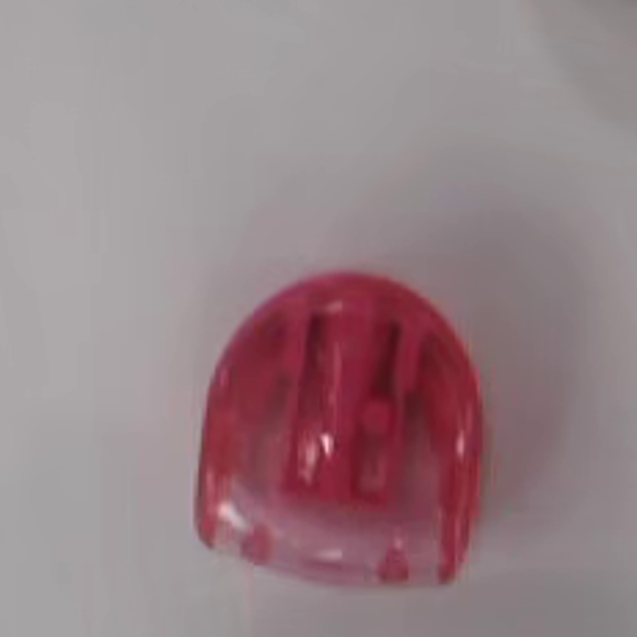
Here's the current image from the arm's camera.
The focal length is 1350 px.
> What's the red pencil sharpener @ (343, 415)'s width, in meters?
0.035 m
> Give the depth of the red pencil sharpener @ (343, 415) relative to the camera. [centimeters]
17.3 cm
